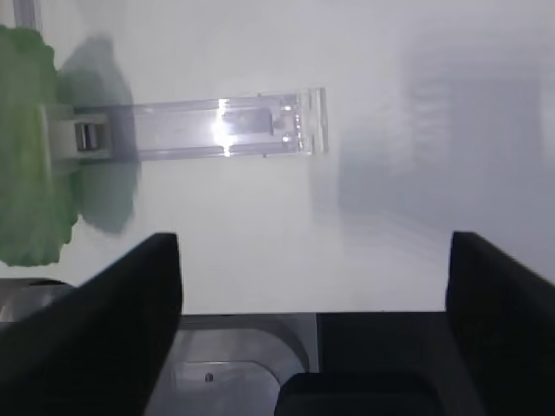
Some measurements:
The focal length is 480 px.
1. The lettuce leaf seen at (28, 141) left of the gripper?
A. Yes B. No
A
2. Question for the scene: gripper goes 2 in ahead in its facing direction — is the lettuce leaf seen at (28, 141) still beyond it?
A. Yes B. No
A
